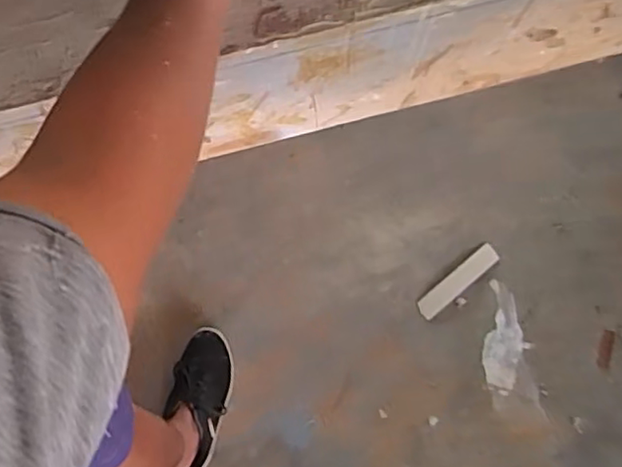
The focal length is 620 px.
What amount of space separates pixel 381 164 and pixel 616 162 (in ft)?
1.715

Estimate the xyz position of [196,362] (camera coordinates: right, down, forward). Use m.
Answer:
(-0.219, 0.246, 1.164)

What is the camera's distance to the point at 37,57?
477 mm

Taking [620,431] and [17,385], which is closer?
[17,385]

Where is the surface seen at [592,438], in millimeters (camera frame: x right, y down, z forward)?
(550, 400, 1223)

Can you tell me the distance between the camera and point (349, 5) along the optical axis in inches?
19.29

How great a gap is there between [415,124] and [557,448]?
0.701m

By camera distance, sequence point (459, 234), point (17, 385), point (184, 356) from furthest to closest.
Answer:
point (459, 234)
point (184, 356)
point (17, 385)

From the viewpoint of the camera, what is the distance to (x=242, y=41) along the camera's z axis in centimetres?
48.0

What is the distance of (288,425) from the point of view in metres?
1.190

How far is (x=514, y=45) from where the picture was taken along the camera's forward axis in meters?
0.601

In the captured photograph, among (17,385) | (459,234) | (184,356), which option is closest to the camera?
(17,385)

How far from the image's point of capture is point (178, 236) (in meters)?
1.275

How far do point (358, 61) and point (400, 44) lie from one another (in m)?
0.039

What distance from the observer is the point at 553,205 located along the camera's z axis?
4.405ft

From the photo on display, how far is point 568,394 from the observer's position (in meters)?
1.240

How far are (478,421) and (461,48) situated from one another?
33.47 inches

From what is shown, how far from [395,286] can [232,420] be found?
41.9cm

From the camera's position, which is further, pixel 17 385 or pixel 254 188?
pixel 254 188

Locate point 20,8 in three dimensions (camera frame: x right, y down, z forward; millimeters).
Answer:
(-235, -182, 489)

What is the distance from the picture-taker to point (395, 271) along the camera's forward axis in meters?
1.280

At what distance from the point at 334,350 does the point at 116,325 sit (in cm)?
101.6
